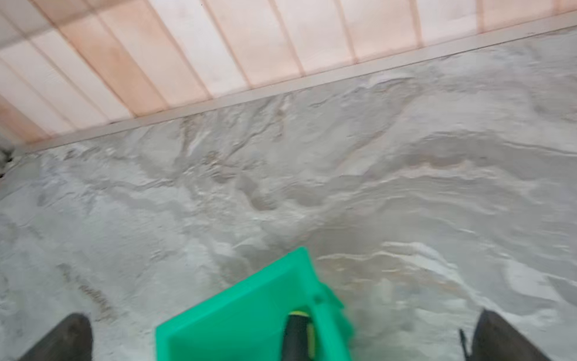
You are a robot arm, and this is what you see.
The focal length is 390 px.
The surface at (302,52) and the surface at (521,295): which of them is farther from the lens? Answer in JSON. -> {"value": "surface at (302,52)"}
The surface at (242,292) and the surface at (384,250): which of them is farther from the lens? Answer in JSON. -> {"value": "surface at (384,250)"}
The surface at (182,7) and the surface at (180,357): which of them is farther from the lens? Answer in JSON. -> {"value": "surface at (182,7)"}
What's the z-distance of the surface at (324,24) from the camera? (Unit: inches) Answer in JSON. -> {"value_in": 17.1}
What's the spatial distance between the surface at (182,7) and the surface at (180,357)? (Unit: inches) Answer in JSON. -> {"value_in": 13.2}
